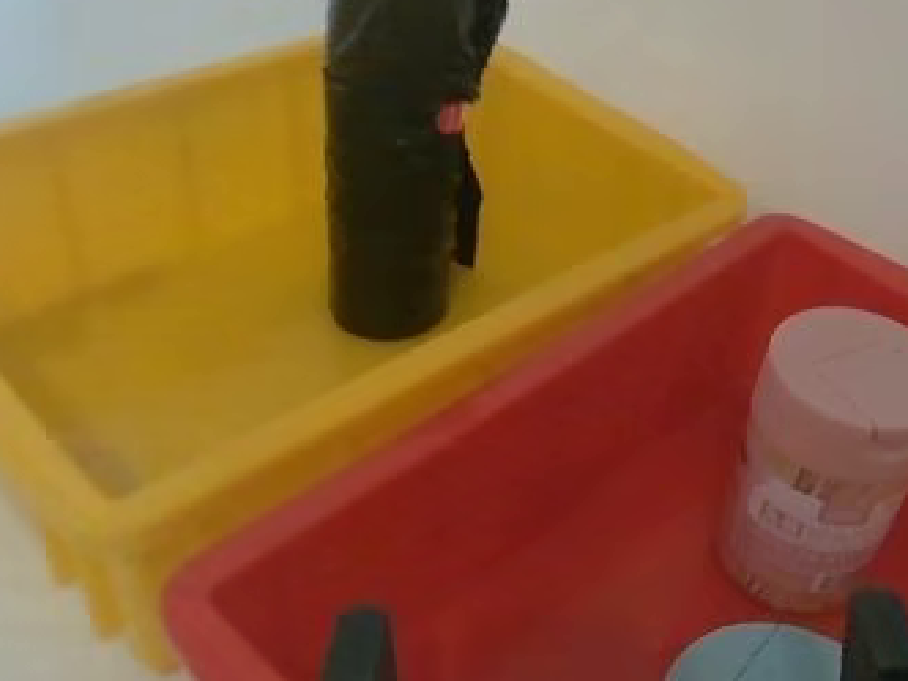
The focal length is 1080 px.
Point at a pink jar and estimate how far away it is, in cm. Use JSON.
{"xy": [854, 395], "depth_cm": 27.3}
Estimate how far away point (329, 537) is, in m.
0.246
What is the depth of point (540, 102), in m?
0.404
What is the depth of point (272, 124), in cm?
40.7
